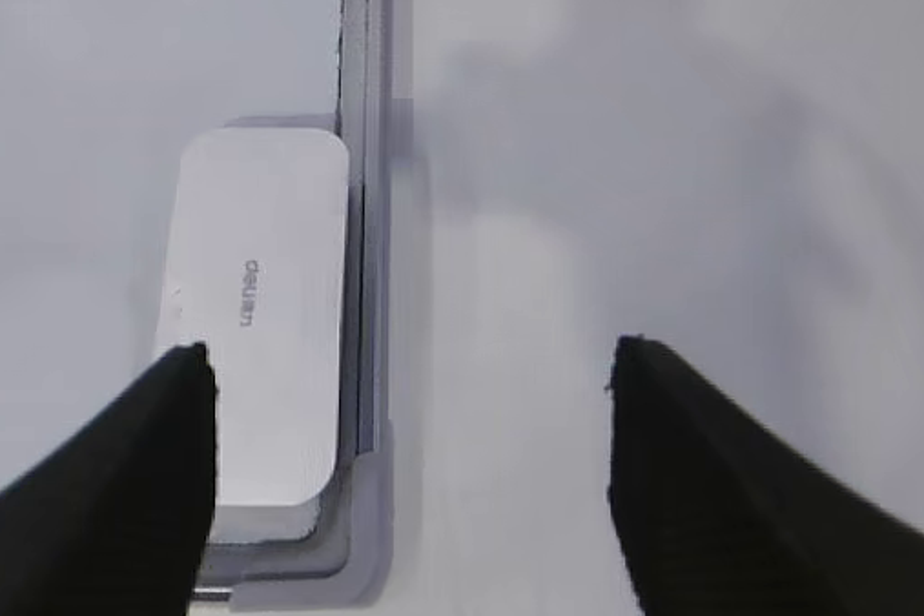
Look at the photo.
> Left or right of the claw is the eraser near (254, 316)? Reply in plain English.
Left, no doubt.
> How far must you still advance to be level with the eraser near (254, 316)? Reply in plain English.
About 160 millimetres.
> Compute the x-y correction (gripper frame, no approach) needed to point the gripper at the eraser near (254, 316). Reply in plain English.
Move the gripper 49 millimetres left and 83 millimetres down.
